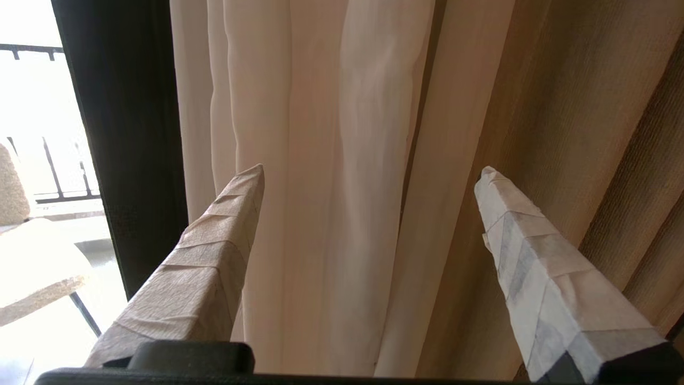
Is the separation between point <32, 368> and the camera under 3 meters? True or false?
True.

